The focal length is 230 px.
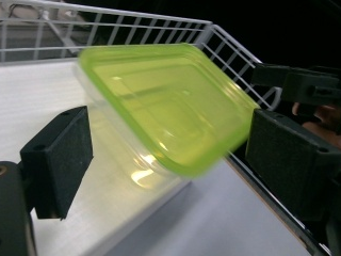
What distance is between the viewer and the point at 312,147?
0.261 ft

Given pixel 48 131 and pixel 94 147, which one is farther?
pixel 94 147

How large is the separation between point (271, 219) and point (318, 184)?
0.516m

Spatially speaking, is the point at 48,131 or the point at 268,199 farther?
the point at 268,199

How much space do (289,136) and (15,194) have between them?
9.2cm

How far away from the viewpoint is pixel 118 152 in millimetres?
408

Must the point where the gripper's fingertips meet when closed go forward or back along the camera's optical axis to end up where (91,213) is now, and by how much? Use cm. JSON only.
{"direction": "forward", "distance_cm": 20.9}

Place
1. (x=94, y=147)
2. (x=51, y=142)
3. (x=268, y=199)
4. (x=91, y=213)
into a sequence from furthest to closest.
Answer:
1. (x=268, y=199)
2. (x=94, y=147)
3. (x=91, y=213)
4. (x=51, y=142)

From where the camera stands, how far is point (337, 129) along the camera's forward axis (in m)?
0.251

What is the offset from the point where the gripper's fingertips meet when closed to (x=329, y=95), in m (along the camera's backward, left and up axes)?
(-0.114, -0.149, 0.025)

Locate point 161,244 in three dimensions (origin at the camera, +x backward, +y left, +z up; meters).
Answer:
(-0.356, 0.014, -0.180)

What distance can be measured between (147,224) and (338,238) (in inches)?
12.89

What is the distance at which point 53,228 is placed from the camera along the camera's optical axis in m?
0.281

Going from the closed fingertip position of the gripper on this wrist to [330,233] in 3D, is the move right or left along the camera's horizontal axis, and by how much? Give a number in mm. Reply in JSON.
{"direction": "right", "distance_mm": 53}

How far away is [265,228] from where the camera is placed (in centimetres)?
50.4

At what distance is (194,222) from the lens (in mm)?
416

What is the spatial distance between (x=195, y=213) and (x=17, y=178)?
1.321 feet

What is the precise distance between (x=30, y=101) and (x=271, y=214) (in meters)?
0.551

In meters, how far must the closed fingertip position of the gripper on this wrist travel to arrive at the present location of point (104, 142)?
0.322

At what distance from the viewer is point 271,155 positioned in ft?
0.324

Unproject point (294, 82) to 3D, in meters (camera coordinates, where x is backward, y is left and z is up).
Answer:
(-0.229, -0.118, 0.043)

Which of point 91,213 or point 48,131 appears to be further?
point 91,213

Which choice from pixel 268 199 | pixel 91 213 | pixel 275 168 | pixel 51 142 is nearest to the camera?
pixel 51 142

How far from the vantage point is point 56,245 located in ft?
0.890

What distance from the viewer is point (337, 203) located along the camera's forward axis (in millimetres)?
77

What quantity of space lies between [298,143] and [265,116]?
2.1 cm

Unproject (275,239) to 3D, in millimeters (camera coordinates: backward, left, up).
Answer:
(-496, -218, -233)
